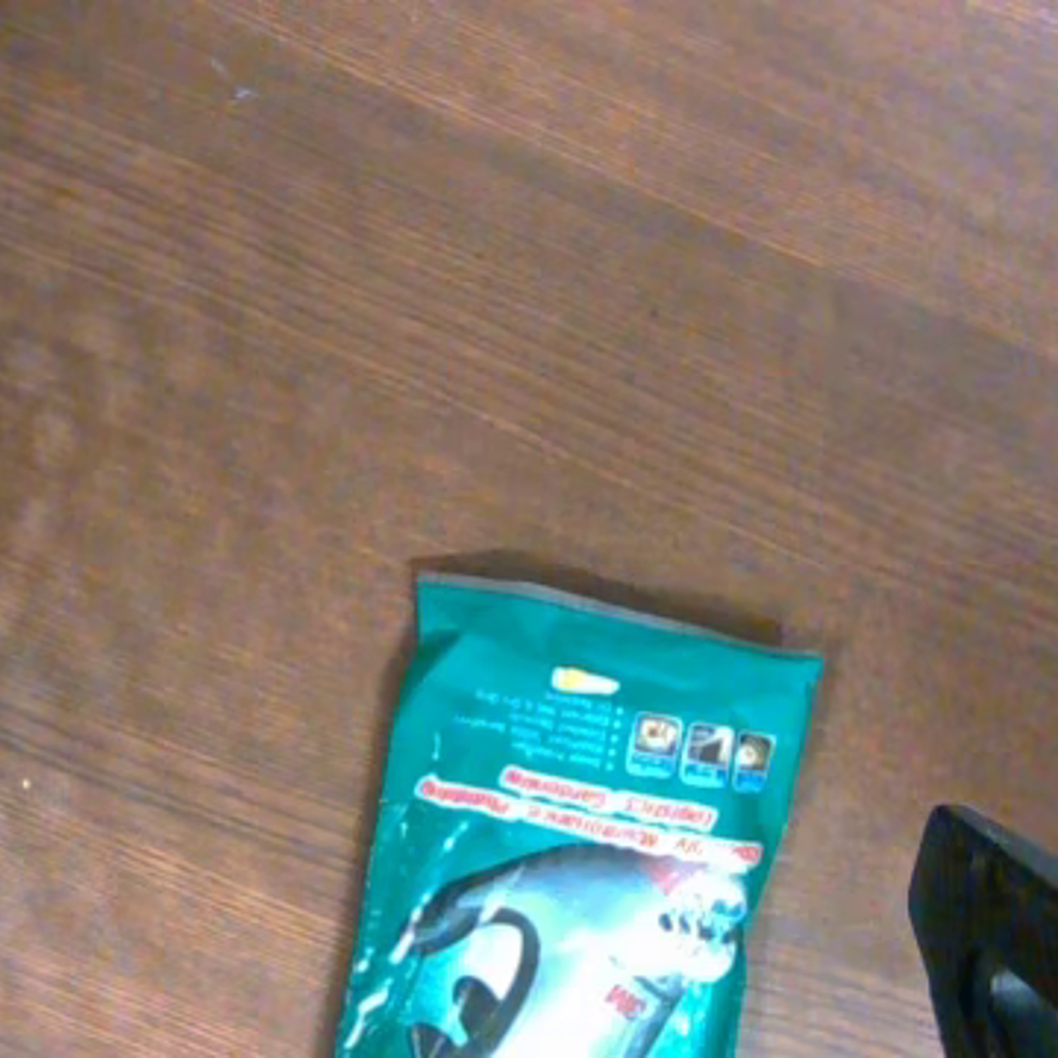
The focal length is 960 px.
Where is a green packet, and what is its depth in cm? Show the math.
Location: (601, 724)
Endpoints: (380, 811), (765, 881)
Size in the image = sqrt((765 - 380)**2 + (881 - 811)**2) = 391 px
Real size ~ 12.8 cm
Distance from the camera = focal length * real size / size in the image = 960 * 12.8 / 391 = 31.4 cm
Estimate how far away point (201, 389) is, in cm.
33.9
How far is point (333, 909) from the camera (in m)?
0.326
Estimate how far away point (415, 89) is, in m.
0.353
